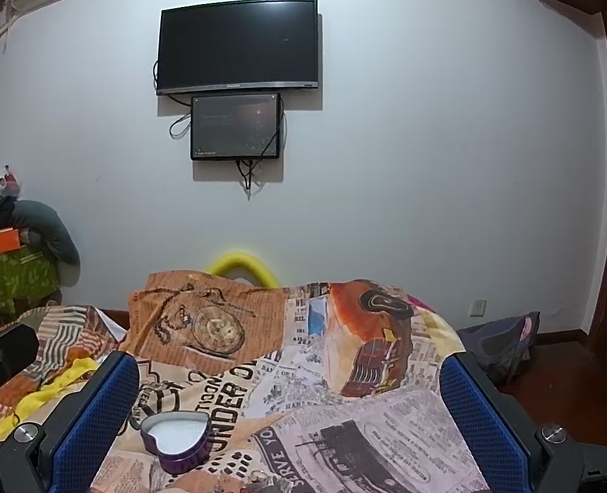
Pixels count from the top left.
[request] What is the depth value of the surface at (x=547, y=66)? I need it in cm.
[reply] 143 centimetres.
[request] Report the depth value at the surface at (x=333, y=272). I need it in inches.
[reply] 66 inches.
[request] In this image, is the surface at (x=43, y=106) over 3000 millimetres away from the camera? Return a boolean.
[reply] False
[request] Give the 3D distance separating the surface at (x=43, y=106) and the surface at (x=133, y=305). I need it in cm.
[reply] 152 centimetres.
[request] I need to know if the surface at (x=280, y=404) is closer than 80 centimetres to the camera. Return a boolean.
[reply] True
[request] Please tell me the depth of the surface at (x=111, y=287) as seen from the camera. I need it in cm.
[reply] 170 centimetres.
